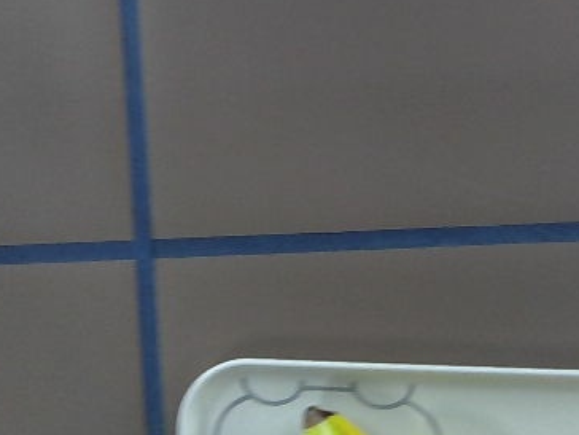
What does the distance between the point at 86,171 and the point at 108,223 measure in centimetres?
3.0

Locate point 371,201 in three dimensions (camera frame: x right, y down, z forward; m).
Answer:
(0.042, -0.008, 0.380)

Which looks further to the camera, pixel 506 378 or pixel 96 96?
pixel 96 96

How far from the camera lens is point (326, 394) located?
37.7 centimetres

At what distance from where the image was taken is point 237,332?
0.384 m

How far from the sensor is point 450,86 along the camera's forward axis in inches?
14.87

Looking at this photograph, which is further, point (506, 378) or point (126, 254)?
point (126, 254)

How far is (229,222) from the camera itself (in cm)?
38.6

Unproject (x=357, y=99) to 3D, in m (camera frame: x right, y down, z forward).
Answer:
(0.035, -0.061, 0.382)

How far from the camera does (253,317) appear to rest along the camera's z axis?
15.10 inches

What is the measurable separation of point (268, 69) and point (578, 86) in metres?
0.161

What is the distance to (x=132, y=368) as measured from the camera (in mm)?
388

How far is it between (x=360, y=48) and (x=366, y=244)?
102 millimetres

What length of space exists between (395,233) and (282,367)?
3.48 inches

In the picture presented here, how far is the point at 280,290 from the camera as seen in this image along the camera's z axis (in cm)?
38.3

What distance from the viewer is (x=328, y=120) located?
1.257ft

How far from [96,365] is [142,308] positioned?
3.8 cm

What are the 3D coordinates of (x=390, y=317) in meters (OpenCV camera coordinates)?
(0.052, 0.051, 0.377)

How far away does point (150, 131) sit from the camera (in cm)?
39.2

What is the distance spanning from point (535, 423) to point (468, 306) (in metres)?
0.066
